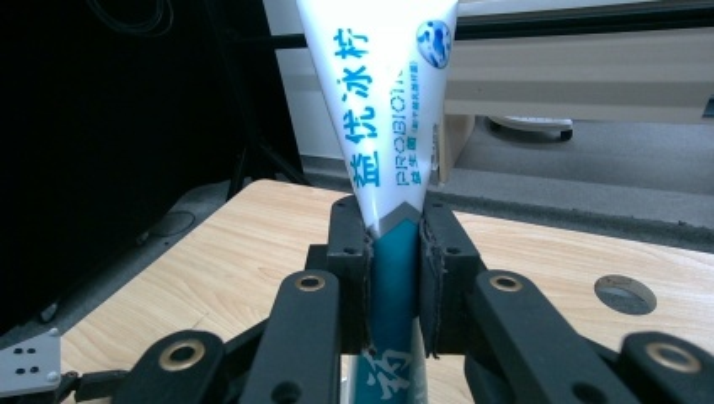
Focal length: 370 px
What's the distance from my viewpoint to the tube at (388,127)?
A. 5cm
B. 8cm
B

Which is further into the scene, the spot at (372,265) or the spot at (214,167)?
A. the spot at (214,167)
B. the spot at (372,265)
A

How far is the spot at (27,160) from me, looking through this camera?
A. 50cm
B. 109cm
B

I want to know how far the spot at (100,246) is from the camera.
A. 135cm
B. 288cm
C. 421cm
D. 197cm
A

